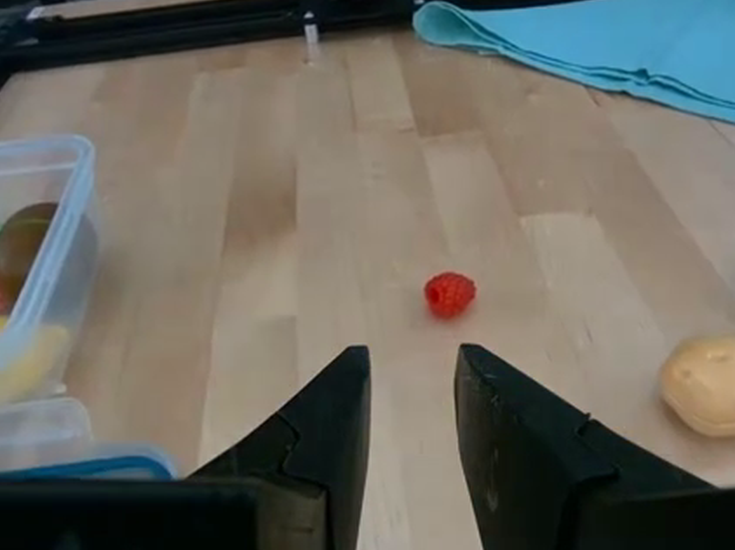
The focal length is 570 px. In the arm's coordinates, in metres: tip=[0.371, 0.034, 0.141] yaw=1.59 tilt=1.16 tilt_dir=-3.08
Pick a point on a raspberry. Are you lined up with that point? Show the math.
Raspberry: pixel (450, 289)
Where the gripper would land if it went straight down: below the image
Error right in the image ≈ 0.023 m
Error up in the image ≈ 0.140 m
Image right, in the arm's axes = (cos(yaw), sin(yaw)) = (cos(1.59), sin(1.59)) = (-0.019, 1.000)
Image up, in the arm's axes = (-sin(yaw), cos(yaw)) = (-1.000, -0.019)
Move = error right × image right + error up × image up = 0.023 × (-0.019, 1.000) + 0.140 × (-1.000, -0.019) = (-0.140, 0.020) m
Goal = tip + move = (0.371, 0.034) + (-0.140, 0.020) = (0.231, 0.054) m
Length of the move = √((-0.140)² + 0.020²) = 0.141 m
Lined up (within 0.02 m)? 0.141 ≥ 0.02, so no
